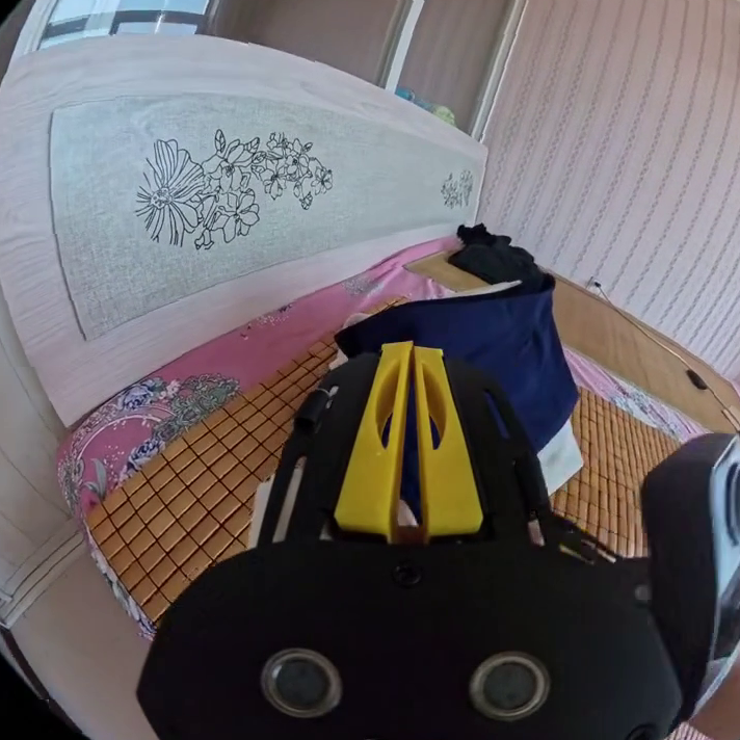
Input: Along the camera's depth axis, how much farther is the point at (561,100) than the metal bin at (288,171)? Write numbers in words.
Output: not in the image
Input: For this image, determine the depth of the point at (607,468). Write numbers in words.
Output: sixty centimetres
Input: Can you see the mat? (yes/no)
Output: yes
